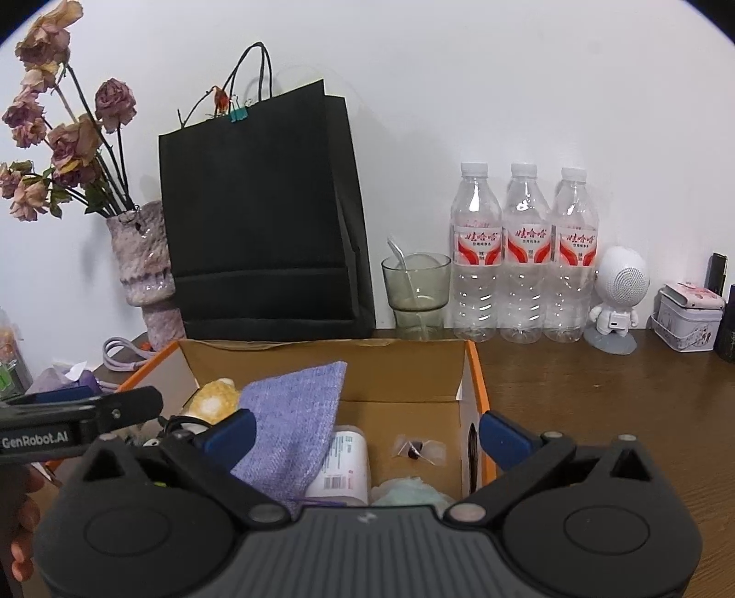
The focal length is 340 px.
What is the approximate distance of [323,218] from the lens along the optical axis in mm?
335

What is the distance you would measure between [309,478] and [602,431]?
265 millimetres

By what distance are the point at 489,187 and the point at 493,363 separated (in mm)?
210

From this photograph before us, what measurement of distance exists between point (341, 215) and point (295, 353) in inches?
5.77

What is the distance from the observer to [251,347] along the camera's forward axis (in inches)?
13.43

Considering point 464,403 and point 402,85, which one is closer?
point 464,403

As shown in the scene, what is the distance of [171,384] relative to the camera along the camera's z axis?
1.127 ft

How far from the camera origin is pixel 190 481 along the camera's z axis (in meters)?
0.066

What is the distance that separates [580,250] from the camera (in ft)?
1.125

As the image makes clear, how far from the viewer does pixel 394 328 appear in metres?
0.487

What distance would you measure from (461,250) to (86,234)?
0.796m

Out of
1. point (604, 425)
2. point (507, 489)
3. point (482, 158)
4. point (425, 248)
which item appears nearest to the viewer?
point (507, 489)

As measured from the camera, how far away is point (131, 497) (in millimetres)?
50

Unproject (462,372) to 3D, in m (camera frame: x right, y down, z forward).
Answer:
(0.087, 0.038, 0.310)

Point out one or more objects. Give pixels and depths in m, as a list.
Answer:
- cardboard box [404,368]: 0.317 m
- lilac woven cloth [293,414]: 0.230 m

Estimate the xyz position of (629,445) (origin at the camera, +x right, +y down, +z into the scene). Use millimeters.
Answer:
(72, 32, 70)

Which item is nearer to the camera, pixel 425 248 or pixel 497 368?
pixel 497 368

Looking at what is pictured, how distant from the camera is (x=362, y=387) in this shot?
335 mm
